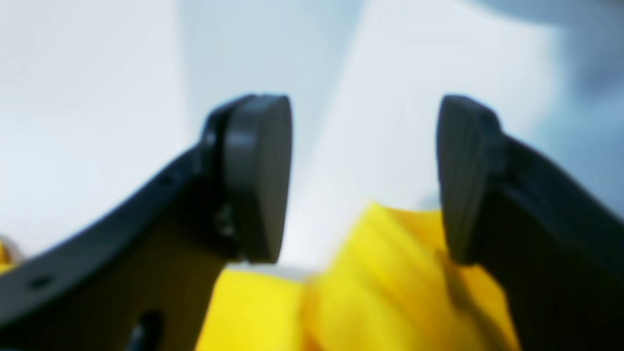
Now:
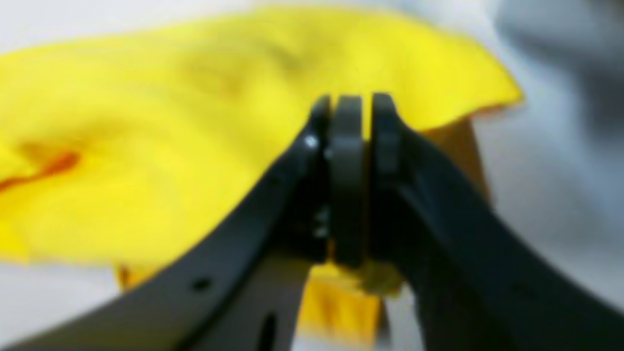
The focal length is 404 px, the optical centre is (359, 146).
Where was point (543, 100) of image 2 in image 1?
[520, 46]
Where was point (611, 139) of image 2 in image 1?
[598, 77]
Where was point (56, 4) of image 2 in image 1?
out of view
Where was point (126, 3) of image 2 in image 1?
[54, 4]
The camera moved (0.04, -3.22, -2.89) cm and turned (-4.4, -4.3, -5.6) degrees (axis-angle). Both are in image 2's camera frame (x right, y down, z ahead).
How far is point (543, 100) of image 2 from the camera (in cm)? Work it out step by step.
Same point in image 1: (520, 46)
Lens distortion: small
Without the rotation = (520, 46) rotated by (4.4, 4.3, 5.6) degrees = (571, 27)
Shift in y = 27 - 100 = -73 px
Pixels from centre = 27 - 146 = -119 px
Depth = (focal length × move down - pixels from centre × move ahead) / shift = (404 × (-3.22) - (-119) × (-2.89)) / (-73) = (-1300.88 - 343.91) / (-73) = -1644.79 / (-73) = 22.5 cm
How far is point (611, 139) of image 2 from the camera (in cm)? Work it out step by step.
Same point in image 1: (598, 77)
Lens distortion: small
Without the rotation = (598, 77) rotated by (4.4, 4.3, 5.6) degrees = (652, 67)
Shift in y = 67 - 139 = -72 px
Pixels from centre = 67 - 146 = -79 px
Depth = (focal length × move down - pixels from centre × move ahead) / shift = (404 × (-3.22) - (-79) × (-2.89)) / (-72) = (-1300.88 - 228.31) / (-72) = -1529.19 / (-72) = 21.2 cm
